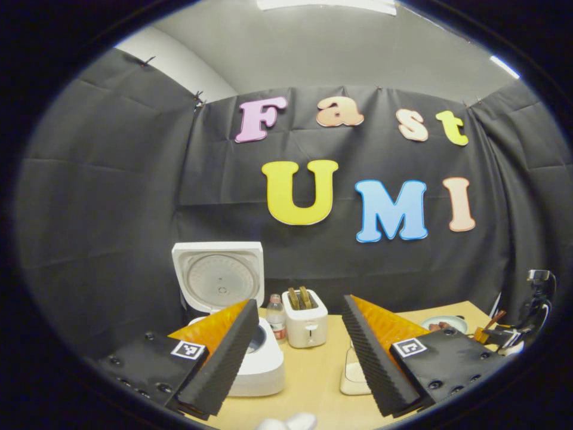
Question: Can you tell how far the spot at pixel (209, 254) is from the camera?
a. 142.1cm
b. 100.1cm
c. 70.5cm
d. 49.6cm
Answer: d

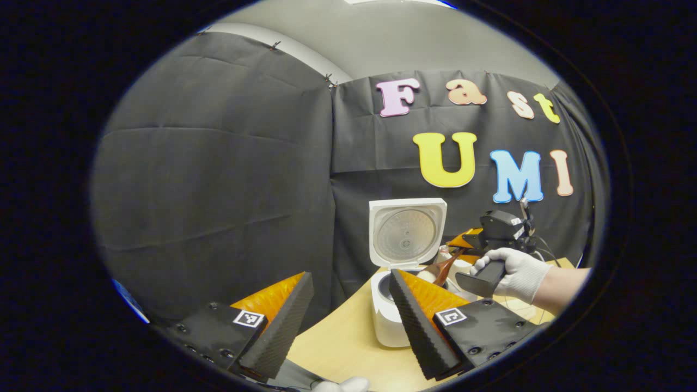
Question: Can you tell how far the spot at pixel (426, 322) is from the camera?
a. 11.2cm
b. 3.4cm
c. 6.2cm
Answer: c

